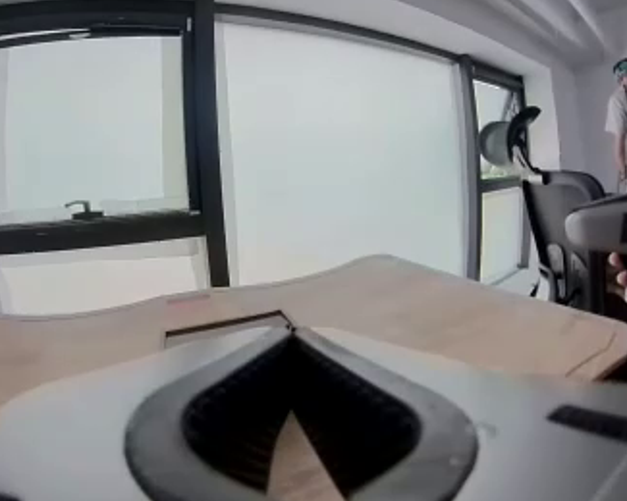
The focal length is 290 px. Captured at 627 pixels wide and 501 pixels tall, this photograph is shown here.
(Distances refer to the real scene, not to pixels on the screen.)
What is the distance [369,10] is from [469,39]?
2.423ft

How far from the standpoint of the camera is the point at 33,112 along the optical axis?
701 millimetres

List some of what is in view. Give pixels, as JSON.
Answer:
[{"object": "box", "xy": [226, 318]}]

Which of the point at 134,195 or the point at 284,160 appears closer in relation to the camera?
the point at 134,195

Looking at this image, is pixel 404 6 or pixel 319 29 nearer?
pixel 404 6

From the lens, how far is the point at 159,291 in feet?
3.531

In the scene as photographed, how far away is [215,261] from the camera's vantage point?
1.075 meters

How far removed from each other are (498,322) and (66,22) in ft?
5.175

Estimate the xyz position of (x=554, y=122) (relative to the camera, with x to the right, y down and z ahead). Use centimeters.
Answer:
(204.3, -94.7, 191.2)

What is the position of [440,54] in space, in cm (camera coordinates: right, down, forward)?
(84.1, -118.9, 150.1)

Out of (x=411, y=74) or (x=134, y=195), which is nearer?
(x=134, y=195)

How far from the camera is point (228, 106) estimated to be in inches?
41.42

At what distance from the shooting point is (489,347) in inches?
18.85

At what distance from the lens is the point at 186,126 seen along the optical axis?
93.5 cm

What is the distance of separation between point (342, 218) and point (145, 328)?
3.396ft

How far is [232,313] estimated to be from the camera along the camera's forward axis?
26.60 inches

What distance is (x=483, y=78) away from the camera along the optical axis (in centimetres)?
174.5

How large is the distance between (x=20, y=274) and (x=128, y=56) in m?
0.937
